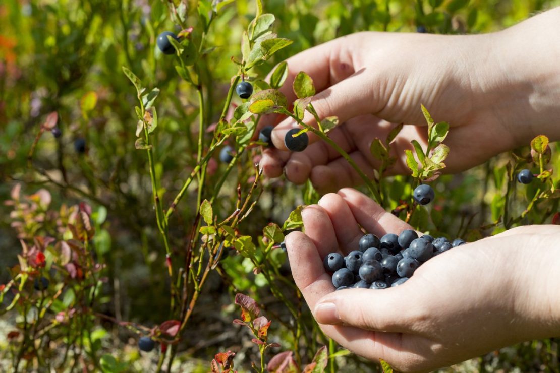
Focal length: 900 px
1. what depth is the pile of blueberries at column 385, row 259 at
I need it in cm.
Around 43.0 centimeters.
